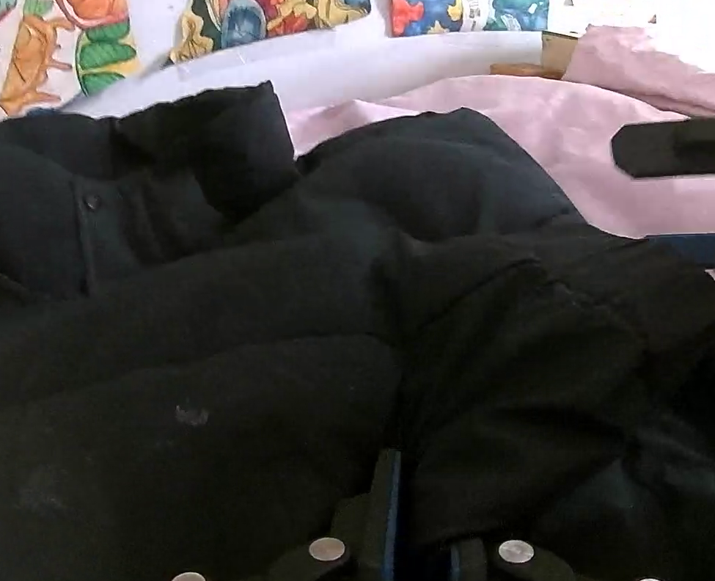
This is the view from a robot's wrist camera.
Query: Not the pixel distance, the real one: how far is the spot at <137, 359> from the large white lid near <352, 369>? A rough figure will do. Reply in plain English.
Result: This image doesn't seem to have a large white lid in it.
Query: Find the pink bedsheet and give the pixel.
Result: <587, 139>
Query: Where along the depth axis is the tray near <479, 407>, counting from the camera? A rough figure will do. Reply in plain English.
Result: I don't see the tray anywhere in the frame.
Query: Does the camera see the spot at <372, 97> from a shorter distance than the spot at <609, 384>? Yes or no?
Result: no
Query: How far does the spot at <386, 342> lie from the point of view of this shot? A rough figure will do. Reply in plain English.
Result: Along the camera's viewing axis, the spot at <386, 342> is 16 cm out.
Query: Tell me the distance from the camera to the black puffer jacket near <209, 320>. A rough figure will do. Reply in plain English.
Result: The z-distance from the camera to the black puffer jacket near <209, 320> is 17 cm.
